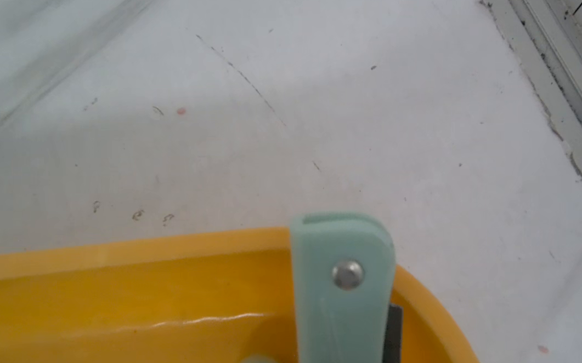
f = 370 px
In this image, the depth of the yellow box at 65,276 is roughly 10 cm.
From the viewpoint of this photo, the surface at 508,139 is 16 cm away.
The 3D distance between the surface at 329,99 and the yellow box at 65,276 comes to 12 cm.
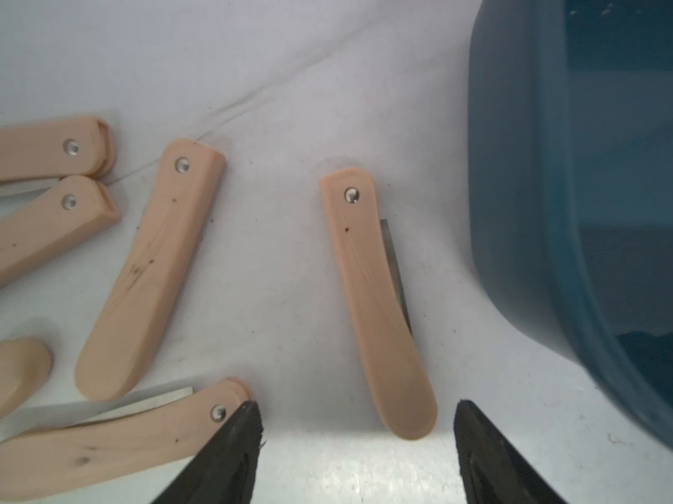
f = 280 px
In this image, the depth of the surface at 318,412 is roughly 11 cm.
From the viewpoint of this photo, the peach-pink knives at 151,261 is 11 cm away.
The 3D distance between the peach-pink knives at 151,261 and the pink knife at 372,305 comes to 8 cm.
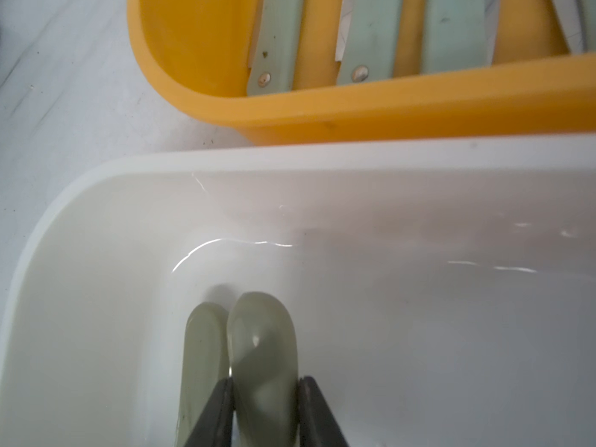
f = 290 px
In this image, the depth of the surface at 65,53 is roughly 20 cm.
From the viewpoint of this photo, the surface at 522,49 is 11 cm away.
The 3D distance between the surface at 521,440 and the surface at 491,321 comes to 3 cm.
